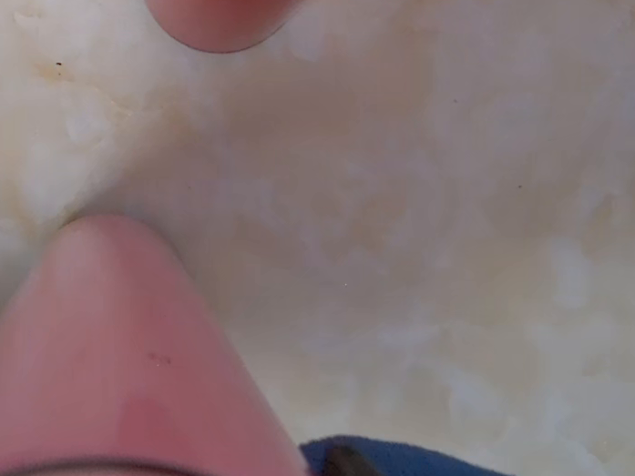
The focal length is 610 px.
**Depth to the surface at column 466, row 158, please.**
Looks like 27.8 cm.

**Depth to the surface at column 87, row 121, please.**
Looks like 23.7 cm.

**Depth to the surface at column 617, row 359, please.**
Looks like 29.3 cm.

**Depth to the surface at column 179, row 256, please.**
Looks like 25.1 cm.

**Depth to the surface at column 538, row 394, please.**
Looks like 28.6 cm.

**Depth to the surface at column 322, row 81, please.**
Looks like 26.3 cm.

